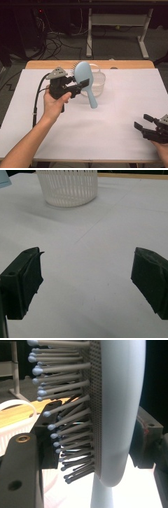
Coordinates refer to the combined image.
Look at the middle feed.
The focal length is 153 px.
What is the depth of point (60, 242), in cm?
23.4
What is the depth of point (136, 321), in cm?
13.3
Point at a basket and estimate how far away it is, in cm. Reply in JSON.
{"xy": [70, 187], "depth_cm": 28.5}
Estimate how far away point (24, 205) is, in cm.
36.5
